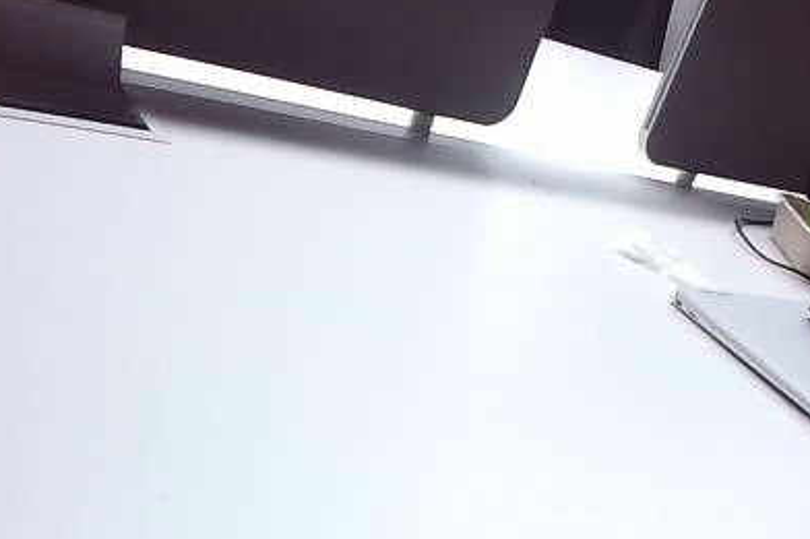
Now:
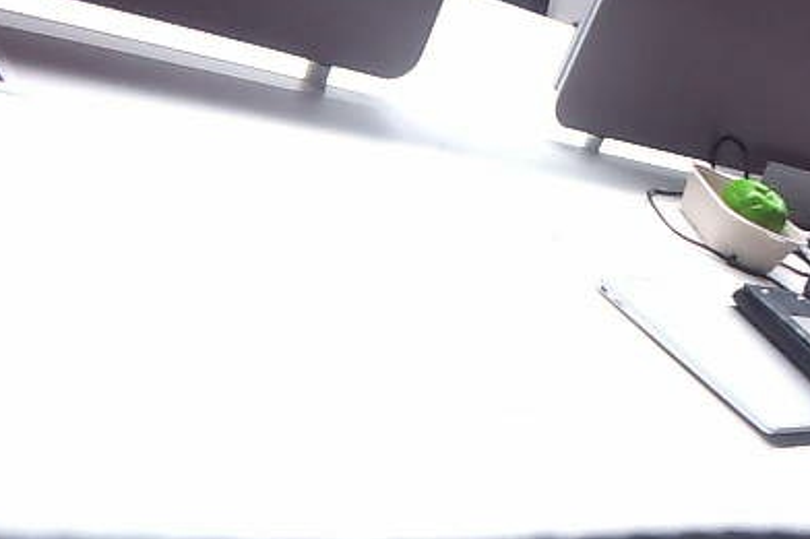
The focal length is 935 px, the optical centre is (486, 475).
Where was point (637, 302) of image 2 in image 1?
[711, 315]
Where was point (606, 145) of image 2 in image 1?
[699, 180]
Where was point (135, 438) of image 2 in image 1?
[240, 403]
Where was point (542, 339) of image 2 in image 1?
[612, 344]
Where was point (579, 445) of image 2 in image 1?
[637, 431]
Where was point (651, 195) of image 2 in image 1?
[740, 224]
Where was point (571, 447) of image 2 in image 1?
[629, 432]
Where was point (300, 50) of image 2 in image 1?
[404, 102]
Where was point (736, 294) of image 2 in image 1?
out of view
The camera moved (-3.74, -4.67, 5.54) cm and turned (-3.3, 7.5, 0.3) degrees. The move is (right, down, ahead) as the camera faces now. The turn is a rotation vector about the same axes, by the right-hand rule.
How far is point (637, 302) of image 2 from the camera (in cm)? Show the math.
In image 1: (711, 315)
Lens distortion: small
With the camera's turn undone = (711, 315) rotated by (3.3, -7.5, -0.3) degrees = (586, 262)
Disparity in x = 586 - 637 = -51 px
Pixels from centre = 586 - 486 = 100 px
Depth = (focal length * move right - pixels from centre * move ahead) / disparity = (935 * (-3.74) - 100 * 5.54) / (-51) = (-3496.9 - 554) / (-51) = -4050.9 / (-51) = 79.4 cm
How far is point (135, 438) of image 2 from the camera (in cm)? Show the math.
In image 1: (240, 403)
Lens distortion: small
With the camera's turn undone = (240, 403) rotated by (3.3, -7.5, -0.3) degrees = (101, 346)
Disparity in y = 346 - 438 = -92 px
Pixels from centre = 346 - 475 = -129 px
Depth = (focal length * move down - pixels from centre * move ahead) / disparity = (935 * (-4.67) - (-129) * 5.54) / (-92) = (-4366.45 - (-714.66)) / (-92) = -3651.79 / (-92) = 39.7 cm
